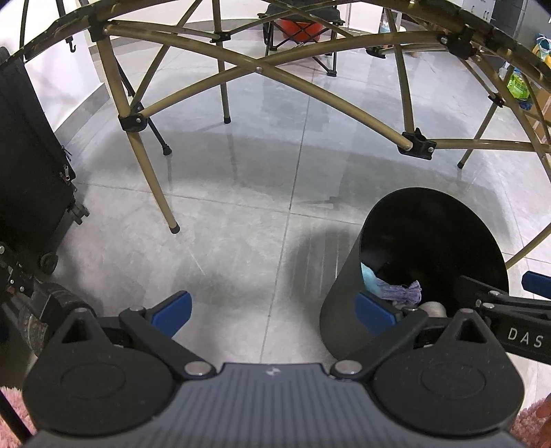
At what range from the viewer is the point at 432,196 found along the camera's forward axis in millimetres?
292

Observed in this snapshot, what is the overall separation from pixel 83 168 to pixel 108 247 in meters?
0.394

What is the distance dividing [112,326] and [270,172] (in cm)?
61.8

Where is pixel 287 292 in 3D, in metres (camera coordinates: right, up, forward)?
(0.024, -0.123, 0.499)

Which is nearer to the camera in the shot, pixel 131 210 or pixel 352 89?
pixel 131 210

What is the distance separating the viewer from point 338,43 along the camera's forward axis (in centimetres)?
19.8

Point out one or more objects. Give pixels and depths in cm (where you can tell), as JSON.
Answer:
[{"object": "purple cloth", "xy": [403, 291], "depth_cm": 38.1}, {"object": "grey tiled floor", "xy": [240, 214], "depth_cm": 59.4}, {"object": "black wheeled case", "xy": [31, 165]}]

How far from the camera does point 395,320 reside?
0.095 meters

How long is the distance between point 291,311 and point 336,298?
179 millimetres

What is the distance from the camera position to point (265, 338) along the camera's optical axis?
45.0 cm

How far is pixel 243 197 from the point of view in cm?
61.9

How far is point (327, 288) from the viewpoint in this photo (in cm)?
50.3

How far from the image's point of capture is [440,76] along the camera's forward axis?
47.52 inches

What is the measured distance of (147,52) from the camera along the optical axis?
1.292 meters

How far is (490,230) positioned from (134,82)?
164.4 centimetres

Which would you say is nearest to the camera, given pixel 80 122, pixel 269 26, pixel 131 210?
pixel 131 210

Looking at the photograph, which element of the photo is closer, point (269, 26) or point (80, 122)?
point (80, 122)

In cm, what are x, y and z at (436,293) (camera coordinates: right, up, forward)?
(27.6, -10.8, 36.8)
